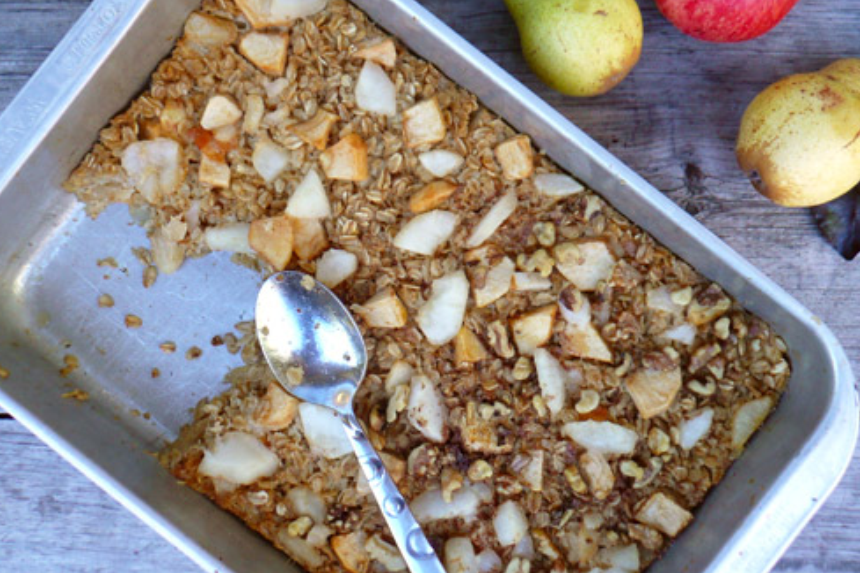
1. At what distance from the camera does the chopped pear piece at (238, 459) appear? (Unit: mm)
Approx. 481 millimetres.
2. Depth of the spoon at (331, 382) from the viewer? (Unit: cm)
Approx. 47.5 centimetres.
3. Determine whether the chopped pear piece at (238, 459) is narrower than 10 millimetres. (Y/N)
N.
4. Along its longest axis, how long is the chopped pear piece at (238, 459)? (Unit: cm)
Approx. 3.4 centimetres.
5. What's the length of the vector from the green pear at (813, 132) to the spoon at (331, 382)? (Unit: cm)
Approx. 22.7 centimetres.
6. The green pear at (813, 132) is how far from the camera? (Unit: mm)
Approx. 453 millimetres.
